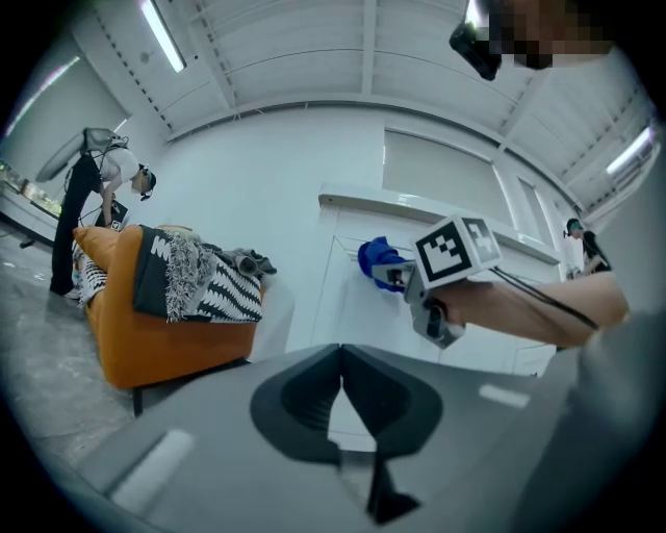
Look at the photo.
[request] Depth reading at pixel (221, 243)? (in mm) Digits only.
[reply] 936
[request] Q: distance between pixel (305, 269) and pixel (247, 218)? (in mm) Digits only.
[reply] 905
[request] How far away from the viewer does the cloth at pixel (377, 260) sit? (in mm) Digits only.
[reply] 272
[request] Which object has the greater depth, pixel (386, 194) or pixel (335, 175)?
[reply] pixel (335, 175)
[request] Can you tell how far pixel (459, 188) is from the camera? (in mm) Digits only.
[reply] 1215
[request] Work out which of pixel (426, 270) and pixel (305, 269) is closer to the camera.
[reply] pixel (426, 270)
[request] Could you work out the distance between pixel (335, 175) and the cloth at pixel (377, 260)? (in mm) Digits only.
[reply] 1029
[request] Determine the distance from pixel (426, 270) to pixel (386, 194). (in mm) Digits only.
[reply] 274
